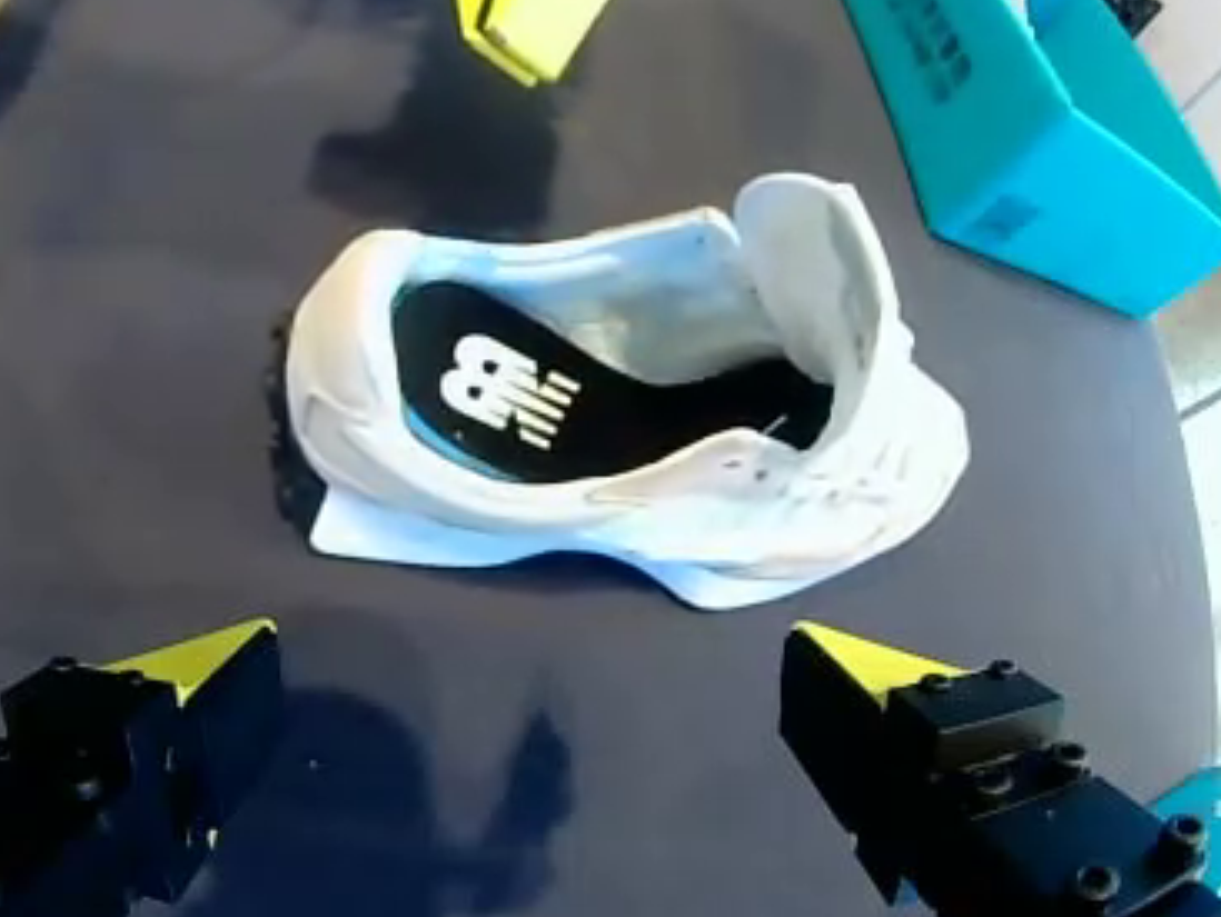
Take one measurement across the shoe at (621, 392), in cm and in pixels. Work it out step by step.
Physical span: about 10.6 cm
Opposite edges: (599, 233), (646, 567)
Span in pixels = sqrt((646 - 599)^2 + (567 - 233)^2) = 337 px
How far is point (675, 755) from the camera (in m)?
0.24
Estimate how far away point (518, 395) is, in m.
0.22
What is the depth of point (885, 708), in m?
0.08
